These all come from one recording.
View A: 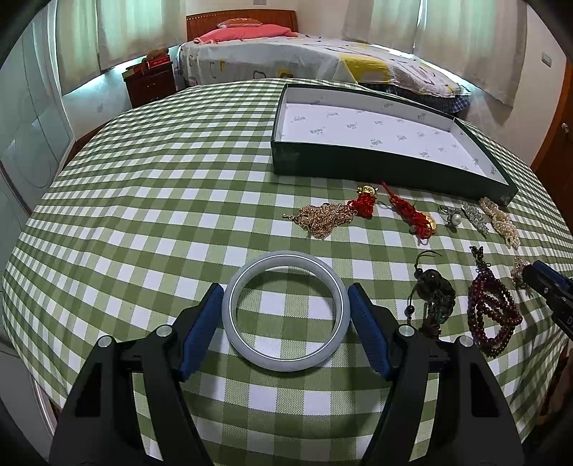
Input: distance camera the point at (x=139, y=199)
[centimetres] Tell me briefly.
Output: About 18.2 centimetres.
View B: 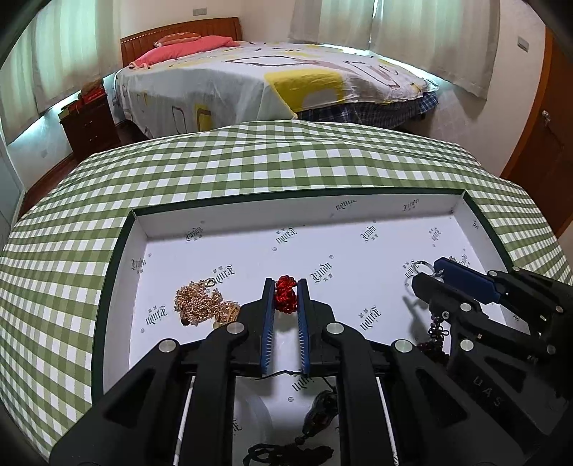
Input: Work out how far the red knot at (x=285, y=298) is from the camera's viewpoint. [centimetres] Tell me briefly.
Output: Maybe 11.3 centimetres.
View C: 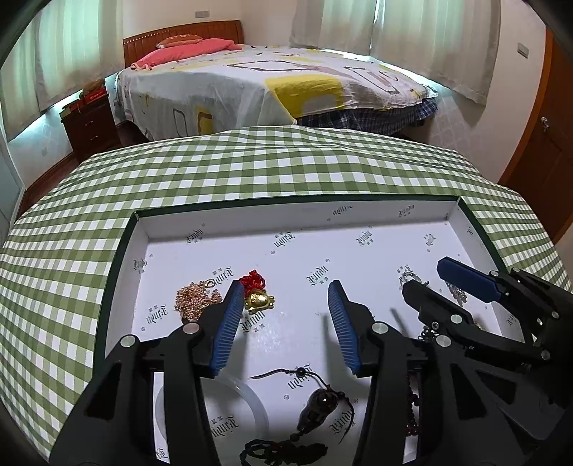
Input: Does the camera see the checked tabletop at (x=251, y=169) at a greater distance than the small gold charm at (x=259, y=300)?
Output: yes
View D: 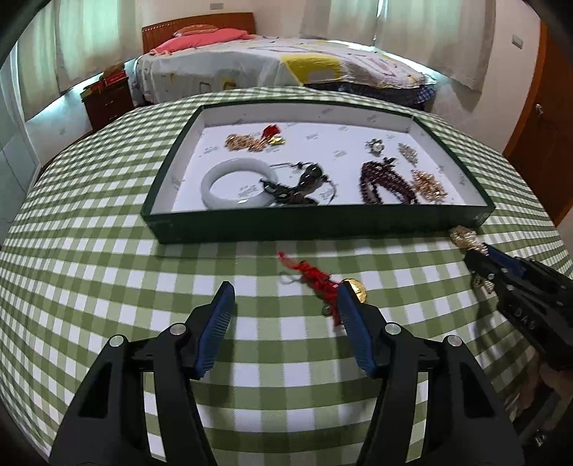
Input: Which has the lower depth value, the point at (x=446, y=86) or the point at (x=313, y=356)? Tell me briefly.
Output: The point at (x=313, y=356) is nearer.
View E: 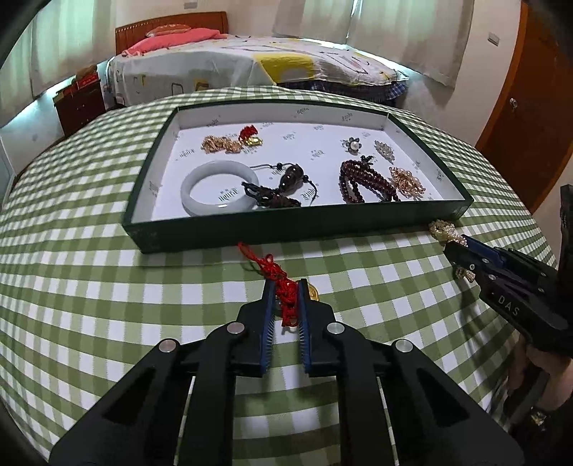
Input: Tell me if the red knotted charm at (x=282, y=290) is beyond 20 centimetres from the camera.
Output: no
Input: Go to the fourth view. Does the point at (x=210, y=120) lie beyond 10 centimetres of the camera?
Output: yes
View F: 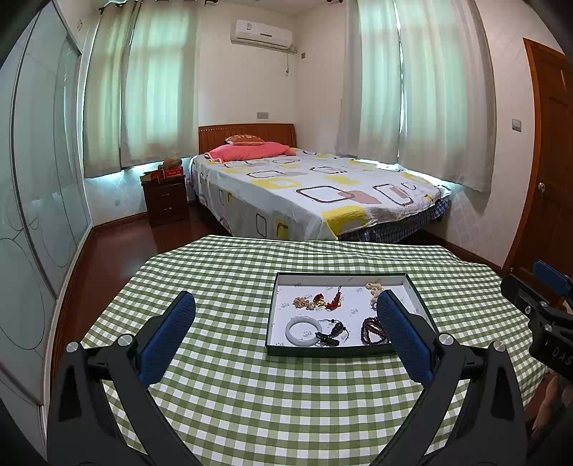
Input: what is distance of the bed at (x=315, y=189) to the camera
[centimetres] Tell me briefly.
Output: Depth: 104.8 centimetres.
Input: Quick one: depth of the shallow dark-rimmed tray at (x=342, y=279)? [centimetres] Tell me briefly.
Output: I'd say 51.2 centimetres.
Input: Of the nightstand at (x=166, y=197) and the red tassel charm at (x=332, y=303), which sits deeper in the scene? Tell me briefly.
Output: the nightstand
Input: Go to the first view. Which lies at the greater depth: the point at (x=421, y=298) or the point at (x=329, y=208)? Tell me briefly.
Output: Farther: the point at (x=329, y=208)
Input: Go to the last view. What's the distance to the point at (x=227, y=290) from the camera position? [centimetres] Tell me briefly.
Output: It's about 50.3 centimetres away.
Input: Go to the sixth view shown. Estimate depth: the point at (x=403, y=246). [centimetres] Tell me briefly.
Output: I'd say 74.1 centimetres.
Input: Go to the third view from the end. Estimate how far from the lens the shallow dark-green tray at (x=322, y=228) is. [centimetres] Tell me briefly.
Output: It's 15.6 centimetres away.
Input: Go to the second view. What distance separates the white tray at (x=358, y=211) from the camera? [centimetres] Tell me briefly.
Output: Looks like 18.5 centimetres.
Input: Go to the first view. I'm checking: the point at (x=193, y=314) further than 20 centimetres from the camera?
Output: no
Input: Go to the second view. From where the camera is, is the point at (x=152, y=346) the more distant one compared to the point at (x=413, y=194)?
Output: no
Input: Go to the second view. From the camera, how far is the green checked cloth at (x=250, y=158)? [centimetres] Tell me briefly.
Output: Approximately 25.2 centimetres.
